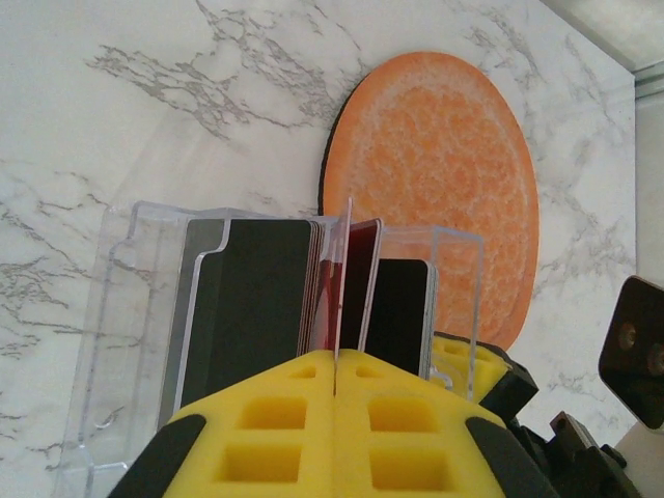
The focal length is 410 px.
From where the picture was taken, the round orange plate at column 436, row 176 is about 0.26 m away.
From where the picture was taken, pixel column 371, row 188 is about 0.23 m away.
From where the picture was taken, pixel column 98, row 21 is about 0.16 m away.
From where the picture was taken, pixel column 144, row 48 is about 0.17 m away.
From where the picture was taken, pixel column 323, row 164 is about 0.22 m away.
